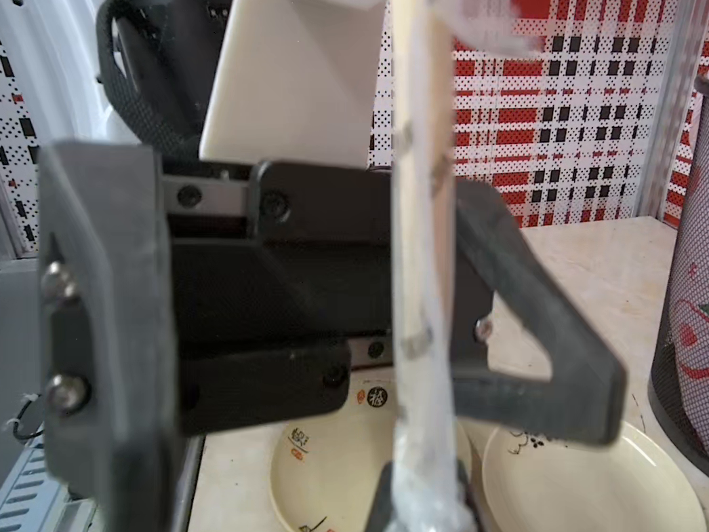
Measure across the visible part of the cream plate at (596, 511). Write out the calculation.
Actual size ≈ 14.5 cm
Edge pixels: (495, 520), (702, 511)
Apparent size = √((702 - 495)² + (520 - 511)²) = 207 px
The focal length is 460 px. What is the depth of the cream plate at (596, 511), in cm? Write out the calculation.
Distance from the camera = focal length · actual size / apparent size = 460 · 14.5 / 207 = 32.2 cm
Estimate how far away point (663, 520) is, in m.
0.321
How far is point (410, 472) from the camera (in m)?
0.074
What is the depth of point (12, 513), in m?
0.310
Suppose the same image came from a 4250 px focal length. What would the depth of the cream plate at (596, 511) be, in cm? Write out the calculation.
Distance from the camera = focal length · actual size / apparent size = 4250 · 14.5 / 207 = 297.7 cm
